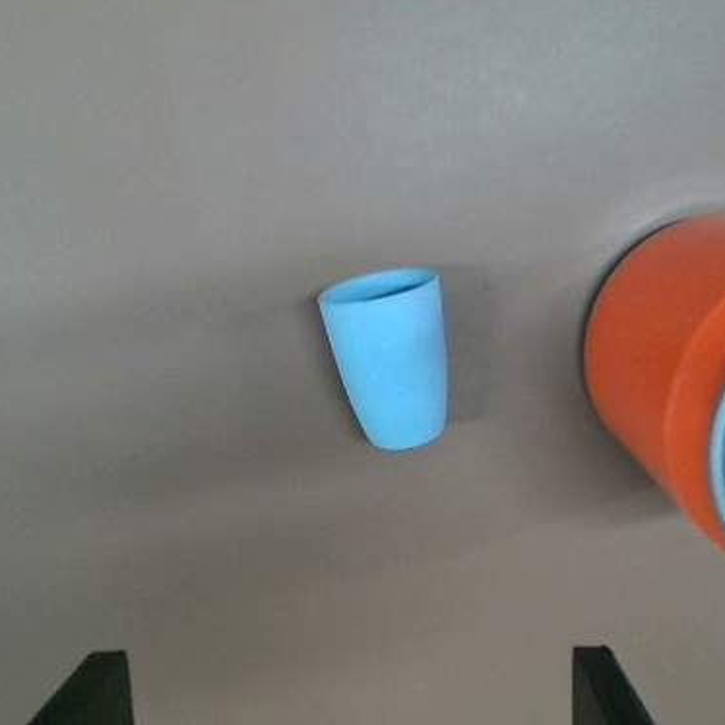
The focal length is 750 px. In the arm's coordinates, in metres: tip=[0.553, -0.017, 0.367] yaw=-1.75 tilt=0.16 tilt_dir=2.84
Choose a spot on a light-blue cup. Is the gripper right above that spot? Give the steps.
Light-blue cup: pixel (382, 316)
Going straight down, the gripper lands at: (388, 350)
Offset right in the picture ≈ -0.003 m
Offset up in the picture ≈ 0.021 m
Picture right, in the arm's axes = (cos(yaw), sin(yaw)) = (cos(-1.75), sin(-1.75)) = (-0.178, -0.984)
Picture up, in the arm's axes = (-sin(yaw), cos(yaw)) = (0.984, -0.178)
Move = offset right * picture right + offset up * picture up = -0.003 * (-0.178, -0.984) + 0.021 * (0.984, -0.178) = (0.021, -0.001) m
Target = tip + move = (0.553, -0.017) + (0.021, -0.001) = (0.574, -0.018) m
Length of the move = sqrt(0.021^2 + (-0.001)^2) = 0.021 m
Lined up (within 0.02 m)? 0.021 >= 0.02, so no
